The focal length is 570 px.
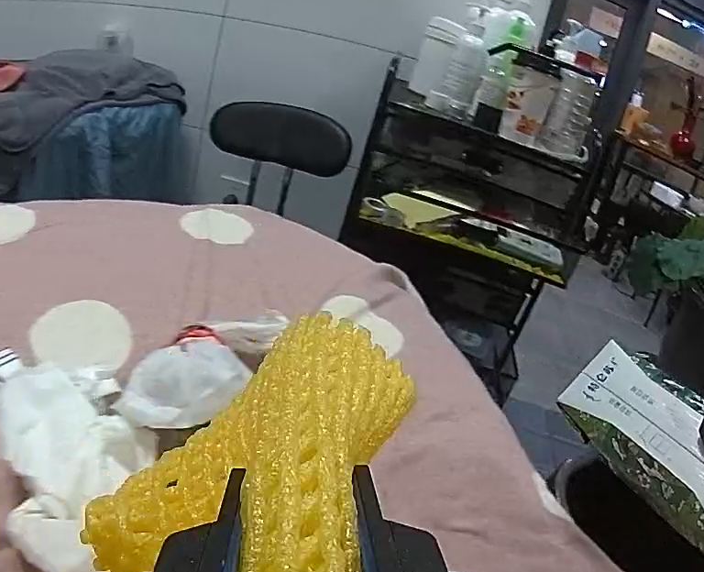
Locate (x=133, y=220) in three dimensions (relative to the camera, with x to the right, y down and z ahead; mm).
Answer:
(-193, -61, 474)

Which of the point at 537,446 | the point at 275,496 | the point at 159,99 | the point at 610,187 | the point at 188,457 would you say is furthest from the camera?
the point at 610,187

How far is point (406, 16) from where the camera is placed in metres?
1.20

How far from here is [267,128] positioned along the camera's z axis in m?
1.17

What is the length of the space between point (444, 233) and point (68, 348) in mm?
554

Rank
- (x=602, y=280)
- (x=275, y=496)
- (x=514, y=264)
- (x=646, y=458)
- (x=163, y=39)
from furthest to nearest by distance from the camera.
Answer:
(x=602, y=280) > (x=163, y=39) > (x=514, y=264) > (x=646, y=458) > (x=275, y=496)

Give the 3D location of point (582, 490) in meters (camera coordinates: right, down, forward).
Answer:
(0.219, 0.185, 0.470)

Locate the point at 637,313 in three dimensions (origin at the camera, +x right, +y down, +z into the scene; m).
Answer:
(1.840, 0.134, 3.296)

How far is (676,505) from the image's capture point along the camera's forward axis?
7.70 inches

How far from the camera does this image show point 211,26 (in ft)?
4.15

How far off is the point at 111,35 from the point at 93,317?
125.6 cm

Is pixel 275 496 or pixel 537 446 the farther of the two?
pixel 537 446

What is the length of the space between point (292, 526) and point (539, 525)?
232mm

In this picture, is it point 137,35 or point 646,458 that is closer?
point 646,458

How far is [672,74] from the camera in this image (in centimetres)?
380.7

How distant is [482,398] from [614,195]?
426.0 cm

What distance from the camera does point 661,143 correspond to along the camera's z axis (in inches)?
153.78

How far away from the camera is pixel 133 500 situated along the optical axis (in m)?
0.12

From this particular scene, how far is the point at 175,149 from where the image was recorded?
118.4cm

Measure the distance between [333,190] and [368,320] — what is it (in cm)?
91.4

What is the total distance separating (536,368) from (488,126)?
163.5 centimetres

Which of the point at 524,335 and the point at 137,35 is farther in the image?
the point at 524,335

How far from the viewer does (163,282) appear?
1.317ft
